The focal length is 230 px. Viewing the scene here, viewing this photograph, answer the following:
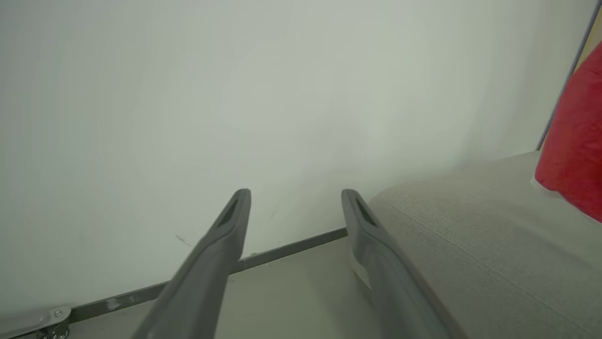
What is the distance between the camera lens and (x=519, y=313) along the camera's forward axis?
314mm

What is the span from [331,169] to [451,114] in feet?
1.91

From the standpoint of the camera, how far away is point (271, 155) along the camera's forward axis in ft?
2.16

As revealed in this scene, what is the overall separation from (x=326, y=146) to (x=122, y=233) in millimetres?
604

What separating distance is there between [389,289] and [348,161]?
2.464ft

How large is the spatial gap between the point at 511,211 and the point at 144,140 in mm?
802

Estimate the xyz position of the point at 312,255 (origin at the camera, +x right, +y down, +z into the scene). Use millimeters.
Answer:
(47, 283, 853)

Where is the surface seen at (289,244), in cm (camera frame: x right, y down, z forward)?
(-4.2, 23.2, 82.8)

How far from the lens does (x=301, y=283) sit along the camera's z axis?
2.430 feet

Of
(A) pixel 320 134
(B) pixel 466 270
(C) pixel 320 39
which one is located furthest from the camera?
(A) pixel 320 134

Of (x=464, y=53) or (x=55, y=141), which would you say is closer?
(x=55, y=141)

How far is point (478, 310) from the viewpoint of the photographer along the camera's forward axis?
35.7 cm

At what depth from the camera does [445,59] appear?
77.1 centimetres

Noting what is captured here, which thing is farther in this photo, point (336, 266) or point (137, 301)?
point (336, 266)

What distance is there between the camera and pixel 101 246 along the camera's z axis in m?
0.55

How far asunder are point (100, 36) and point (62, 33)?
0.06 metres

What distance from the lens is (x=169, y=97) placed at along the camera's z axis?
19.50 inches

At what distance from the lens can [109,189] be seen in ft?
1.68

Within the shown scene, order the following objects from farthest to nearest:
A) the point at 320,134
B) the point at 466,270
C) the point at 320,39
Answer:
the point at 320,134, the point at 320,39, the point at 466,270

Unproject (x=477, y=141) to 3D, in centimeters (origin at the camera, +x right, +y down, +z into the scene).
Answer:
(87.2, -18.9, 109.7)

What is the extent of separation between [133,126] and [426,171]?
3.515ft

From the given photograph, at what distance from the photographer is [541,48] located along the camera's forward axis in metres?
1.02

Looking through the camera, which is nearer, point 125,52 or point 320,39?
point 125,52
